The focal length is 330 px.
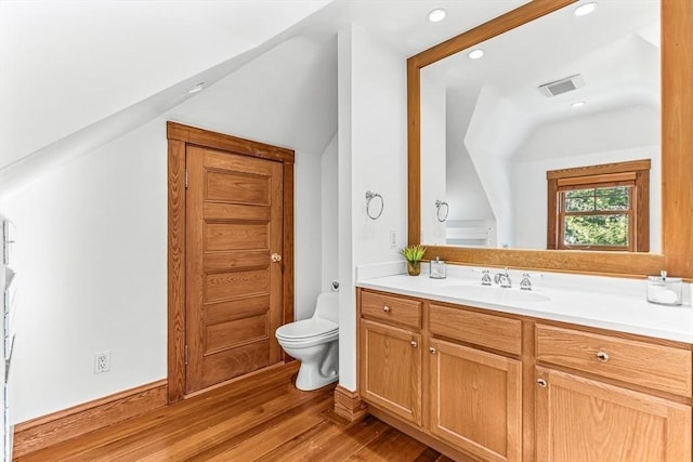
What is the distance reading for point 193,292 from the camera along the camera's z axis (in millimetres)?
2338

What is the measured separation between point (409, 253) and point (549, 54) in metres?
1.40

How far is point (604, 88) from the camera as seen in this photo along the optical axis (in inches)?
66.8

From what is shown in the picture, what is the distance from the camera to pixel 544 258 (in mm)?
1825

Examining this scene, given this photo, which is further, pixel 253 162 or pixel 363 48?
pixel 253 162

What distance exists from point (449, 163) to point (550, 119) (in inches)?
25.1

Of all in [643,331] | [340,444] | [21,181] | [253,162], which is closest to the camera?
[643,331]

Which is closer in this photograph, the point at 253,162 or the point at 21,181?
the point at 21,181

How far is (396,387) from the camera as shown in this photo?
182 cm

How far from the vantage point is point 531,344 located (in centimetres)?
134

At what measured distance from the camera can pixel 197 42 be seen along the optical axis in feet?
4.29

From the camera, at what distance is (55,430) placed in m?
1.76

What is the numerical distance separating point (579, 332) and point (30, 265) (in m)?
2.53

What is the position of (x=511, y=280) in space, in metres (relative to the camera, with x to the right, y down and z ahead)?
(0.93, 0.28, 1.88)

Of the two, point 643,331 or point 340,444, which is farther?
point 340,444

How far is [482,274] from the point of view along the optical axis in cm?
201

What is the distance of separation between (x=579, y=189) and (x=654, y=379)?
1.03 meters

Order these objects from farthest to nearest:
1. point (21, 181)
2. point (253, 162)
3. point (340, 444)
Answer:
1. point (253, 162)
2. point (340, 444)
3. point (21, 181)

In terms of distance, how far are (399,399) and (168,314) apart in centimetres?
156

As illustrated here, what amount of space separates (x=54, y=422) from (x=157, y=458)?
614 mm

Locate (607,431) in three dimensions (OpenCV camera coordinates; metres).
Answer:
(0.90, 0.69, 1.15)

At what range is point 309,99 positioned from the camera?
8.71ft

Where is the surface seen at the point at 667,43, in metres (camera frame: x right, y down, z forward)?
(1.43, -0.83, 1.48)
